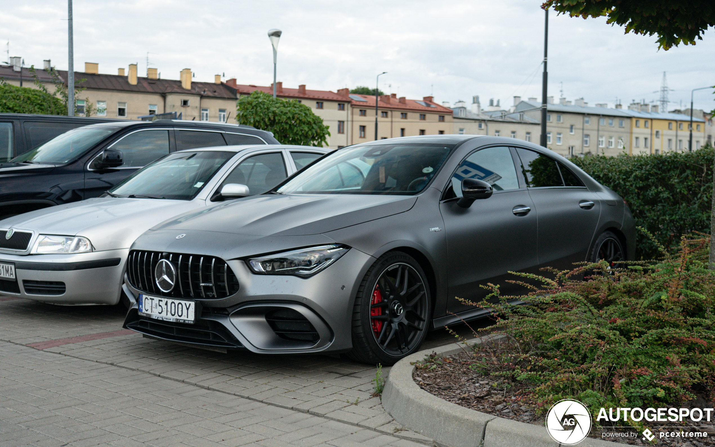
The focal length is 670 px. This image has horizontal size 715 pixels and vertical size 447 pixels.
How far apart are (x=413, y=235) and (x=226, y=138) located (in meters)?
4.99

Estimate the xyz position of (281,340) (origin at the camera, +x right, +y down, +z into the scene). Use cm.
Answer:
(-47, 72, 418)

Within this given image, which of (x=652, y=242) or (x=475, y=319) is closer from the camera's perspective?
(x=475, y=319)

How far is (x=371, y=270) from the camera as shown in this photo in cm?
429

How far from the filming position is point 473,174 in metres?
5.32

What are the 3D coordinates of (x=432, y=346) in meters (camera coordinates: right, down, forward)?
(0.56, 0.92, 5.08)

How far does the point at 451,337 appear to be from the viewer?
17.7ft

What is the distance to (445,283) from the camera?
15.8 feet

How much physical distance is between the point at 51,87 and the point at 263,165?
66.6 meters

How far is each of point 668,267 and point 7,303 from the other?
6441mm

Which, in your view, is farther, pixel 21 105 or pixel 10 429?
pixel 21 105

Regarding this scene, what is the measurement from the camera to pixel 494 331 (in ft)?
14.3

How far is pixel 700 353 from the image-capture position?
3.41m

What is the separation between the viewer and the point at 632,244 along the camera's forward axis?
6.83m

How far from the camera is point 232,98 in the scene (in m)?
73.4

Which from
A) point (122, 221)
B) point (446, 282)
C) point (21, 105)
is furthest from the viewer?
point (21, 105)

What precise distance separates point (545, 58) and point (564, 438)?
22.2 m

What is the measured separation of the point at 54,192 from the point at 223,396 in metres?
4.51

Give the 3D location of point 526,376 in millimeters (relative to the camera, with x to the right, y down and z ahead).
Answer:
(862, 779, 3436)

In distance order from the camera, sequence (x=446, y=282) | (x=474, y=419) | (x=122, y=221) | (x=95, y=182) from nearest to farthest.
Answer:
(x=474, y=419), (x=446, y=282), (x=122, y=221), (x=95, y=182)

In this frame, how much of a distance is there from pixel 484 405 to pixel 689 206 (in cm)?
567

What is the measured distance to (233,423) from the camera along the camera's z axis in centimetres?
352

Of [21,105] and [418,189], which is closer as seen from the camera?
[418,189]
